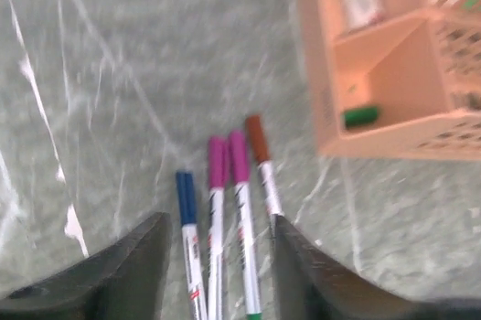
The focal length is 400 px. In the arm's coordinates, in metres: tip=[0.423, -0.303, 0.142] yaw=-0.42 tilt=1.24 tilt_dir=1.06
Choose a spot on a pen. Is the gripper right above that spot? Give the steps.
Pen: pixel (239, 160)
Going straight down, the gripper lands at: (174, 263)
Error right in the picture ≈ 0.042 m
Error up in the picture ≈ 0.078 m
Picture right, in the arm's axes = (cos(yaw), sin(yaw)) = (cos(-0.42), sin(-0.42)) = (0.913, -0.408)
Picture up, in the arm's axes = (-sin(yaw), cos(yaw)) = (0.408, 0.913)
Move = error right · picture right + error up · picture up = 0.042 · (0.913, -0.408) + 0.078 · (0.408, 0.913) = (0.070, 0.054) m
Target = tip + move = (0.423, -0.303) + (0.070, 0.054) = (0.493, -0.249) m
Distance to move = √(0.070² + 0.054²) = 0.088 m
Lined up (within 0.02 m)? 0.088 ≥ 0.02, so no
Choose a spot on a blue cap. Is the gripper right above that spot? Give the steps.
Blue cap: pixel (185, 178)
Going straight down, the gripper lands at: (174, 263)
Error right in the picture ≈ 0.002 m
Error up in the picture ≈ 0.059 m
Picture right, in the arm's axes = (cos(yaw), sin(yaw)) = (cos(-0.42), sin(-0.42)) = (0.913, -0.408)
Picture up, in the arm's axes = (-sin(yaw), cos(yaw)) = (0.408, 0.913)
Move = error right · picture right + error up · picture up = 0.002 · (0.913, -0.408) + 0.059 · (0.408, 0.913) = (0.026, 0.053) m
Target = tip + move = (0.423, -0.303) + (0.026, 0.053) = (0.449, -0.250) m
Distance to move = √(0.026² + 0.053²) = 0.059 m
Lined up (within 0.02 m)? 0.059 ≥ 0.02, so no
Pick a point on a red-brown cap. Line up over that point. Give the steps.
Red-brown cap: pixel (255, 132)
Going straight down, the gripper lands at: (174, 263)
Error right in the picture ≈ 0.055 m
Error up in the picture ≈ 0.102 m
Picture right, in the arm's axes = (cos(yaw), sin(yaw)) = (cos(-0.42), sin(-0.42)) = (0.913, -0.408)
Picture up, in the arm's axes = (-sin(yaw), cos(yaw)) = (0.408, 0.913)
Move = error right · picture right + error up · picture up = 0.055 · (0.913, -0.408) + 0.102 · (0.408, 0.913) = (0.092, 0.071) m
Target = tip + move = (0.423, -0.303) + (0.092, 0.071) = (0.515, -0.232) m
Distance to move = √(0.092² + 0.071²) = 0.116 m
Lined up already (within 0.02 m)? 0.116 ≥ 0.02, so no
